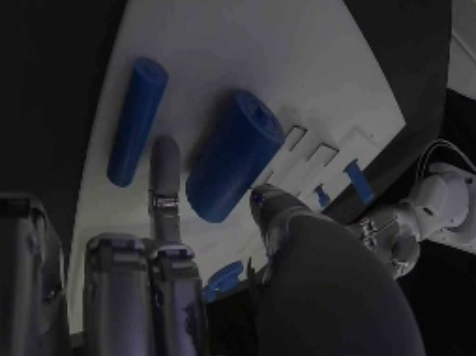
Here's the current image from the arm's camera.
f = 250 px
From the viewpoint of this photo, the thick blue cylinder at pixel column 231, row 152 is 4.2 inches away.
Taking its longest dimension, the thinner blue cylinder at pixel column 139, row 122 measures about 1.9 inches.
